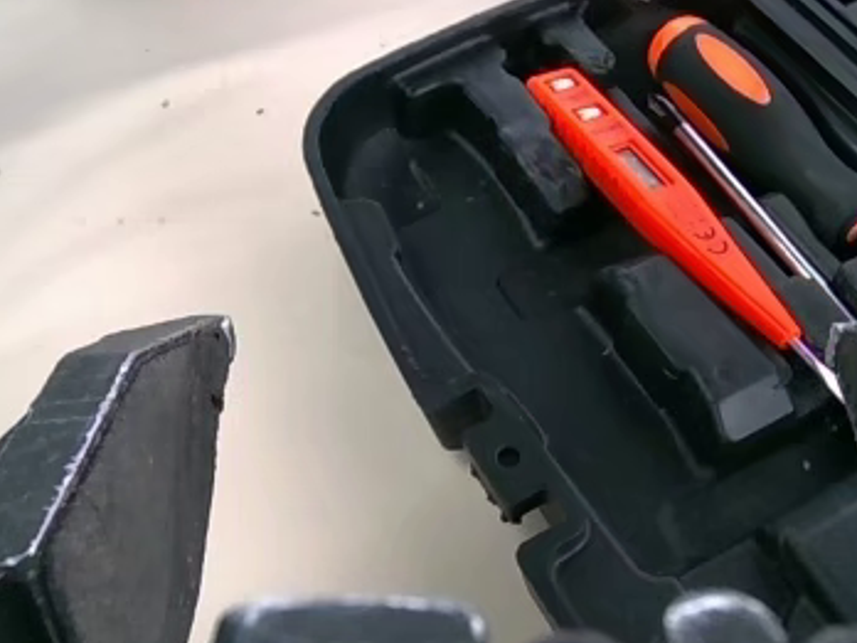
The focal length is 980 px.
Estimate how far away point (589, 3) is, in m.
0.288
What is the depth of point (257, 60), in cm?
31.4
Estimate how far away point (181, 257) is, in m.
0.269
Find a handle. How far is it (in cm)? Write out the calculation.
Pixel: (717, 84)
Endpoints: (734, 159), (794, 99)
Apparent span = sqrt((794 - 734)^2 + (159 - 99)^2) = 85 px
Real span ≈ 2.2 cm
Depth = focal length * real span / apparent span = 980 * 2.2 / 85 = 25.4 cm
